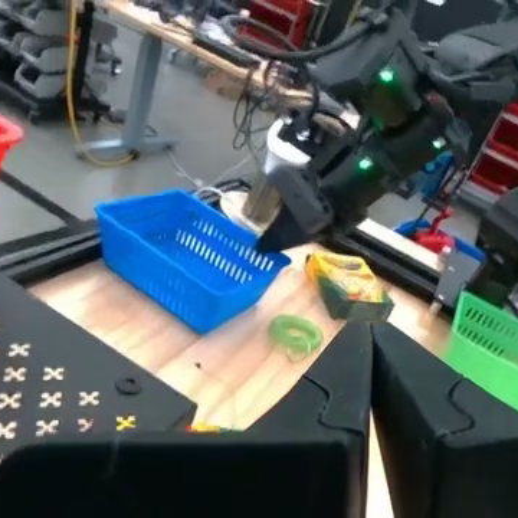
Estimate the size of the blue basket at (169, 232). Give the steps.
Actual span ≈ 15.6 cm
Edge pixels: (115, 201), (253, 303)
Span in the image = √((253 - 115)² + (303 - 201)²) = 172 px
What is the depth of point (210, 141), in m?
3.282
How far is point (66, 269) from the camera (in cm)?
40.9
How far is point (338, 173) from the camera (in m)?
0.412
